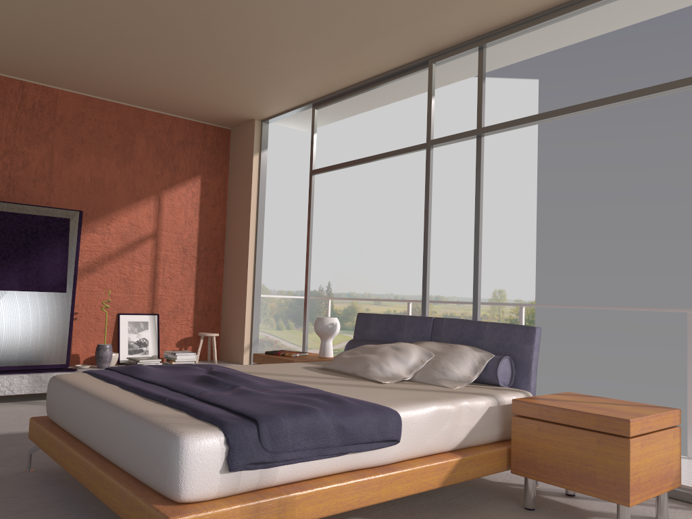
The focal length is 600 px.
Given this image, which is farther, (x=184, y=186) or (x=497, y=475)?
(x=184, y=186)

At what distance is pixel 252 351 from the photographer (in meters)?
6.95

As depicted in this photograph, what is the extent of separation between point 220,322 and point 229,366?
3.31 m

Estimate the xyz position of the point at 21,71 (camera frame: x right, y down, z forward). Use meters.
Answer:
(-3.16, -1.83, 5.84)

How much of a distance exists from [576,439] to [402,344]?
4.27 feet

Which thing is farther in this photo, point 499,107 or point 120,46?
point 499,107

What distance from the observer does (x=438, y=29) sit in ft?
15.1

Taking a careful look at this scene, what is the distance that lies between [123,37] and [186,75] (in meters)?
0.87

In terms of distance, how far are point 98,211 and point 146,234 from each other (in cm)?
58

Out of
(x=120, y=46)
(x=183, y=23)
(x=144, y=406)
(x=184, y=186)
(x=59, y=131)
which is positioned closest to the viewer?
(x=144, y=406)

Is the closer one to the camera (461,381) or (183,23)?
(461,381)

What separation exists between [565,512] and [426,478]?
88 centimetres

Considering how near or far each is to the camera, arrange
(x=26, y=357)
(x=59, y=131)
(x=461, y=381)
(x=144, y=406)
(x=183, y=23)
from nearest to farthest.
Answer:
(x=144, y=406), (x=461, y=381), (x=183, y=23), (x=26, y=357), (x=59, y=131)

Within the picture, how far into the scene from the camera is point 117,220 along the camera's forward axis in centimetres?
660

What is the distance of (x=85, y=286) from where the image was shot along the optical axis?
636 cm

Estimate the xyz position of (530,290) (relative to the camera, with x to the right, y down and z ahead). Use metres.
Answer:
(7.35, 1.25, 23.91)

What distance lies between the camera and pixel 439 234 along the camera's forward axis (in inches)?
947

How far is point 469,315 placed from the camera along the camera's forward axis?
23.8 m

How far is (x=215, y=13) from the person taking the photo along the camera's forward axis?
4.49 meters

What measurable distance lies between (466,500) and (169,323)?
4.62 m

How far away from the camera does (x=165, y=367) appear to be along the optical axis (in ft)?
12.3

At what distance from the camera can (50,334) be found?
570cm

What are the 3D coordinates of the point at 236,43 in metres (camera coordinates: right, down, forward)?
(-0.92, -1.80, 5.00)
